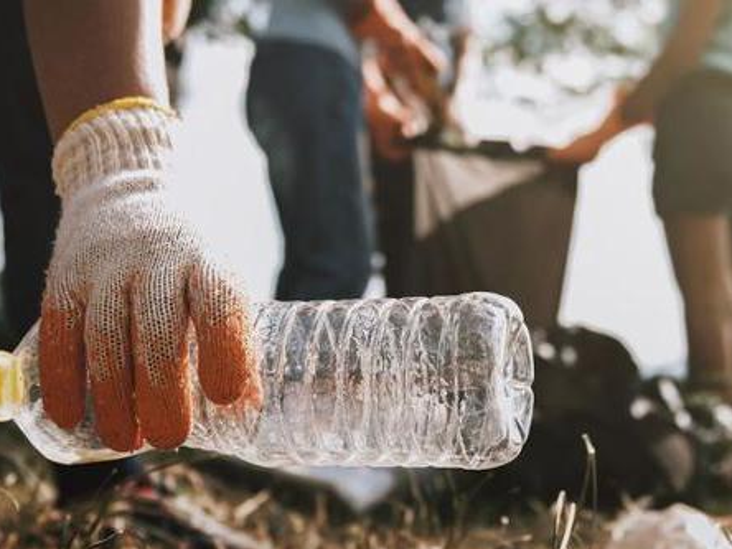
(1) What's the depth of the white knitted glove at x=136, y=289 in this frame? [cm]
Solution: About 77.9 centimetres
(2) Could you tell me how far apart the sneaker at x=178, y=523 and the white knitted glove at x=136, y=289 really are? [cm]
Solution: About 45.8 centimetres
(3) Across, is the white knitted glove at x=136, y=289 bigger than 4.3 centimetres? Return a boolean.
Solution: True
